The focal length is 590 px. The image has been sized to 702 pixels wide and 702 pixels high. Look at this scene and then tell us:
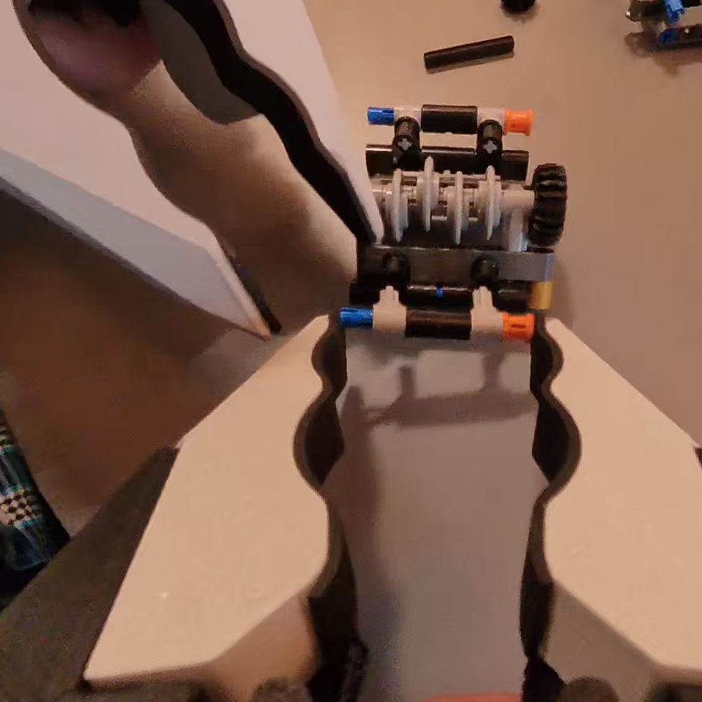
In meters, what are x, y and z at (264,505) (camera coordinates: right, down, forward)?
(-0.011, 0.022, 0.083)

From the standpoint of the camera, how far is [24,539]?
15.8 centimetres

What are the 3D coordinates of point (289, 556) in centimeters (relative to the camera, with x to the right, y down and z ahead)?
(-0.7, 2.6, 7.5)

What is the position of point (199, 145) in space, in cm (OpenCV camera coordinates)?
(-4.7, -6.6, 20.8)

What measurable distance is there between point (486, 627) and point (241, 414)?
8.5 centimetres

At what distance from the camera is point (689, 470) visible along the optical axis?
8.0cm

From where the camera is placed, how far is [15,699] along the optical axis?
0.063 meters

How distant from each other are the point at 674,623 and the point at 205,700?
5.1 cm

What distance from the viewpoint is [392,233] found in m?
0.161

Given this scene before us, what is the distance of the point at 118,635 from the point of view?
0.068 meters

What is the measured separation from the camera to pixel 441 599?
143mm

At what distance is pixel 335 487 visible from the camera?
0.158 metres

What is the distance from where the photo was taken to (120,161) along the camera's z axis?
12.4 centimetres

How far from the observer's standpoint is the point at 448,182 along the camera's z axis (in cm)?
15.7
